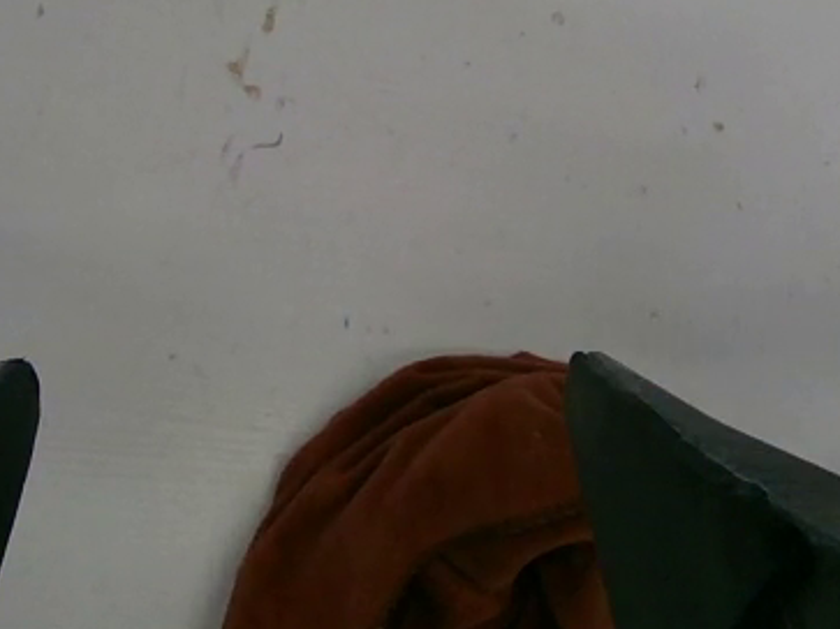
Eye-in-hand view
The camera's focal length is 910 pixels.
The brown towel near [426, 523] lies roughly 19 cm from the fingertips.
